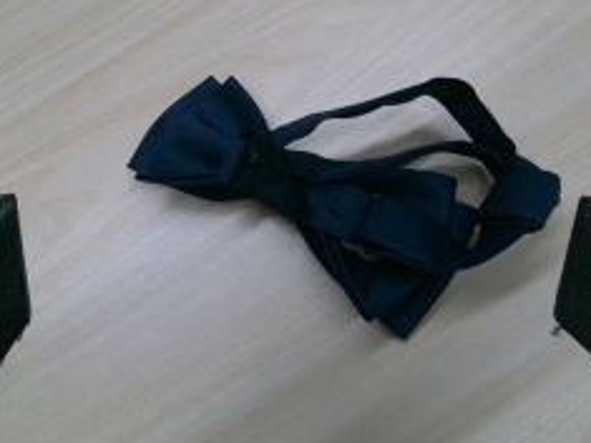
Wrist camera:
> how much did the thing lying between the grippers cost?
i can't tell its price from a photo.
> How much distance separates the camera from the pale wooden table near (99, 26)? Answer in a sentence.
The range from the camera to the pale wooden table near (99, 26) is 233 millimetres.
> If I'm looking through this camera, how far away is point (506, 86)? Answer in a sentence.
The distance from the camera to point (506, 86) is 198 millimetres.
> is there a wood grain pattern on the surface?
yes, the pale surface has a visible wood grain.
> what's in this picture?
a dark navy bow tie with its strap looped beside it lies on a pale wood-grain surface, with black gripper fingers at the left and right edges.
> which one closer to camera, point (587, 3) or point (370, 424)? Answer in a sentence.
Of point (587, 3) and point (370, 424), the shallower in depth is point (370, 424).
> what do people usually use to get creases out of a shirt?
an iron or a steamer
